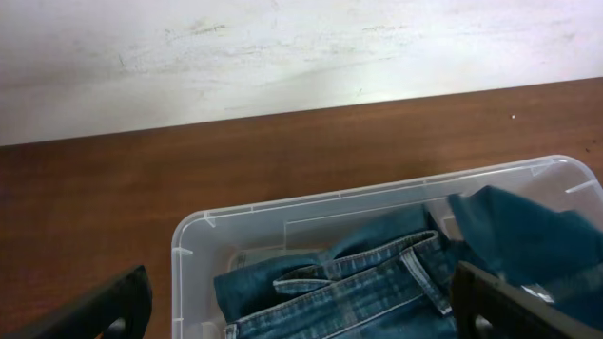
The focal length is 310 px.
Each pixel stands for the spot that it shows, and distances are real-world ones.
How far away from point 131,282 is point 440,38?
41.0cm

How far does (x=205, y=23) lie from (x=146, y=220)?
272mm

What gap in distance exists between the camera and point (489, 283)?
7.6 centimetres

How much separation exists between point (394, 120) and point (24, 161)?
57.5 centimetres

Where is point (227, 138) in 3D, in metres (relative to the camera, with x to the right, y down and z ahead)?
(-0.112, -0.048, 0.473)

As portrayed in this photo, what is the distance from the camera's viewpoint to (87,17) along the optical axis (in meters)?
0.303

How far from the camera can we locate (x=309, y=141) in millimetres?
465

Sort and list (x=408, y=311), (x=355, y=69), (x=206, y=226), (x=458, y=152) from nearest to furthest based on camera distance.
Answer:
(x=408, y=311), (x=206, y=226), (x=355, y=69), (x=458, y=152)

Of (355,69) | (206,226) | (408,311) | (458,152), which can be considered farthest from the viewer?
(458,152)

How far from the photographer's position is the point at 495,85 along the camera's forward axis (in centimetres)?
48.1

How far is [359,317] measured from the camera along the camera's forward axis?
0.262m

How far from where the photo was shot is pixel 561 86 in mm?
484

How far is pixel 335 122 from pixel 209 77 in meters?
0.193

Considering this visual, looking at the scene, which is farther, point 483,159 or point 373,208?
point 483,159

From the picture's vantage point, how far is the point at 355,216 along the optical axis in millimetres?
312

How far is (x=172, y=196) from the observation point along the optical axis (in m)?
0.439

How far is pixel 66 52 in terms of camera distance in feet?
1.110

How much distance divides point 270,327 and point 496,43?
0.425 metres

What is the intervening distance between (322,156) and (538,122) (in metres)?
0.330

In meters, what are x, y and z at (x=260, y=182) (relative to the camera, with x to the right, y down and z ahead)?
(-0.059, 0.019, 0.441)

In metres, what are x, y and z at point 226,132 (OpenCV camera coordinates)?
(-0.115, -0.057, 0.477)

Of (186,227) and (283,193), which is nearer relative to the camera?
(186,227)

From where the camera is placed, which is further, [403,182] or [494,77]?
[494,77]
